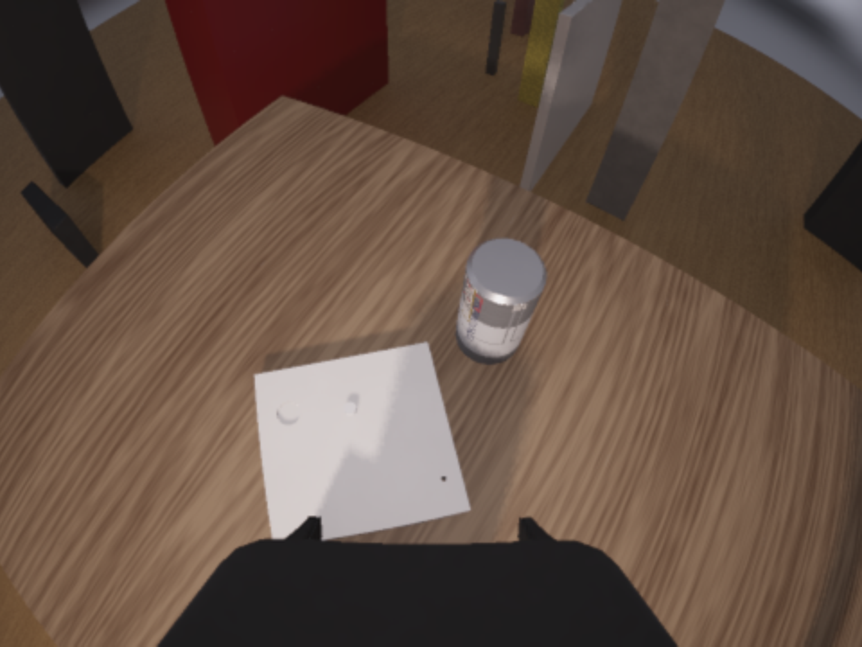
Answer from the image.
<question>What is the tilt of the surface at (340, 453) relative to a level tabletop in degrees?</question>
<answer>around 0°</answer>
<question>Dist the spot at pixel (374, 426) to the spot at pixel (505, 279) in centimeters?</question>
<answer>around 17.4 centimetres</answer>
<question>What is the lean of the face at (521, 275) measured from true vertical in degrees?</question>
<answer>around 90°</answer>
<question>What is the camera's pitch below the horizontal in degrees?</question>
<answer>around 61°</answer>
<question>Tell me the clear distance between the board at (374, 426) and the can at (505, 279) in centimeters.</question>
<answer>around 3.0 centimetres</answer>
